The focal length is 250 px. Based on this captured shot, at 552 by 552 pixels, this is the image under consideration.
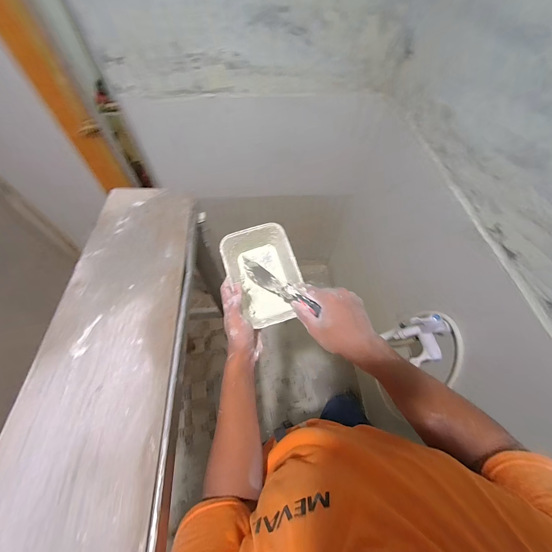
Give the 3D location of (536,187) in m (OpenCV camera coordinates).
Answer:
(0.480, -0.163, 0.455)

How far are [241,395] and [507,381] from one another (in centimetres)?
58.0

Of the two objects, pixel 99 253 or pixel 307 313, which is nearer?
pixel 307 313

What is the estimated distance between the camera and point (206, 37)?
29.75 inches

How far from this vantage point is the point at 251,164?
1.099 metres

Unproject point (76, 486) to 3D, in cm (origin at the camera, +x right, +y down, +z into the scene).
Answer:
(-24.3, 25.6, 29.9)

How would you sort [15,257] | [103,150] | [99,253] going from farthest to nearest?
[15,257] → [103,150] → [99,253]

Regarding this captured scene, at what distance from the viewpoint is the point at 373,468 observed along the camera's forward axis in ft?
0.919

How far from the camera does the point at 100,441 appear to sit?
1.065 feet

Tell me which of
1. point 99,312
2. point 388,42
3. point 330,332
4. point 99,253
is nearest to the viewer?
point 330,332

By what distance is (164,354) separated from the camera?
1.290ft

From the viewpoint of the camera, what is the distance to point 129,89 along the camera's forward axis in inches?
32.85

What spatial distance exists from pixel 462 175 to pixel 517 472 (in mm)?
604

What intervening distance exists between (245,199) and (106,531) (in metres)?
1.144

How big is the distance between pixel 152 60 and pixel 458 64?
87.1cm

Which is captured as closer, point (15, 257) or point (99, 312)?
point (99, 312)

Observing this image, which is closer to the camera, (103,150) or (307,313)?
(307,313)

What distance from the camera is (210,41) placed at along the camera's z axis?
76.5 centimetres

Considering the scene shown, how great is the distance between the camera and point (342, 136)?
38.58 inches

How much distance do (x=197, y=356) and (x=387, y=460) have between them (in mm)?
1294

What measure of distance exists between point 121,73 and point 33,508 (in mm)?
1083

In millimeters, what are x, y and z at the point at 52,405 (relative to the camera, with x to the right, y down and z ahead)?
(-310, 179, 342)

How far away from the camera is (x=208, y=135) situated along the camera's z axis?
3.240 ft
